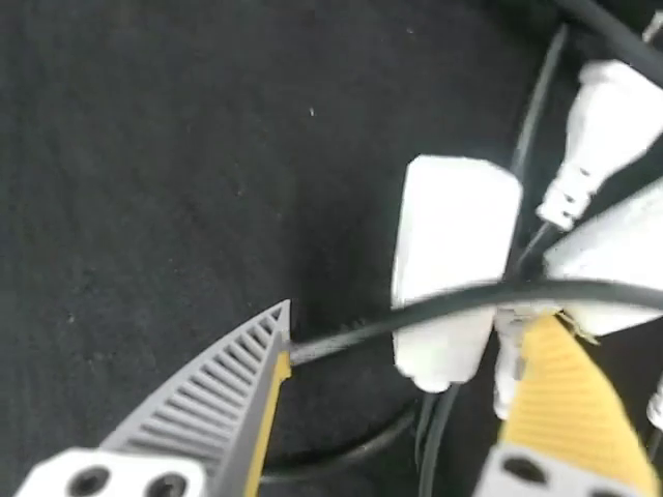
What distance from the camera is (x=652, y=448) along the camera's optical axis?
14.6cm

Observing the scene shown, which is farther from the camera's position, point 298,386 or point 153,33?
point 298,386

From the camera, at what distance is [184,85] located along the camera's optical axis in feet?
0.385

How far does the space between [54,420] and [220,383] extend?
75 mm

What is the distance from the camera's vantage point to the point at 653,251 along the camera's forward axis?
0.333 ft

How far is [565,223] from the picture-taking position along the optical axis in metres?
0.121

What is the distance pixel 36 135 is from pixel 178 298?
0.054 metres

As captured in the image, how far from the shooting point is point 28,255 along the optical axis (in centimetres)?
12.6

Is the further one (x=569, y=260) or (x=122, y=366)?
(x=122, y=366)

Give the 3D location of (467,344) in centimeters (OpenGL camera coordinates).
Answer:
(3.4, -2.4, -11.1)

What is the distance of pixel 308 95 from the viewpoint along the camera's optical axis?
0.119 metres

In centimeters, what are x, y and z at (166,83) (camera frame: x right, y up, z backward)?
(-3.8, 3.9, -11.7)

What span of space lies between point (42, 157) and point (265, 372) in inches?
3.11

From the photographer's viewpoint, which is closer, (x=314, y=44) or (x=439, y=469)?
(x=314, y=44)

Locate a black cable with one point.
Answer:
(342,333)

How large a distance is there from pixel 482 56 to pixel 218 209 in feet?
0.254

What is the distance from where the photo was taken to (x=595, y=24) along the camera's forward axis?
10.9 centimetres

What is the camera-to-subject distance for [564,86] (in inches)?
4.72

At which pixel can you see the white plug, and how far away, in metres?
(601, 103), 0.109 metres
